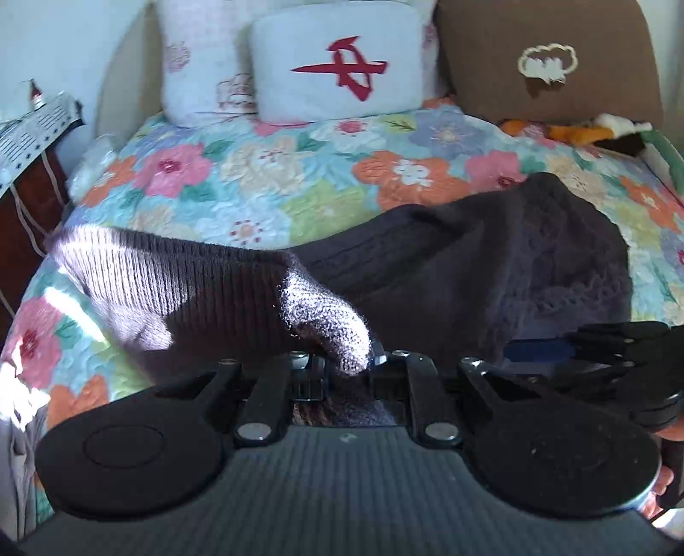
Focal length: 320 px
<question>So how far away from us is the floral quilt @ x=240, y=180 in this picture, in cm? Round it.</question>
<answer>47 centimetres.</answer>
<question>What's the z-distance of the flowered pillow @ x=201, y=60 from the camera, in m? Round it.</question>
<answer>0.52 metres.</answer>
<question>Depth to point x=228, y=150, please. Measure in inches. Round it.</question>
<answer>20 inches.</answer>
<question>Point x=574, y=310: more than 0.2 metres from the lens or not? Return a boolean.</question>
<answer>True</answer>
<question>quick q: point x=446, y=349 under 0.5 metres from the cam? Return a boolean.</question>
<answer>True</answer>
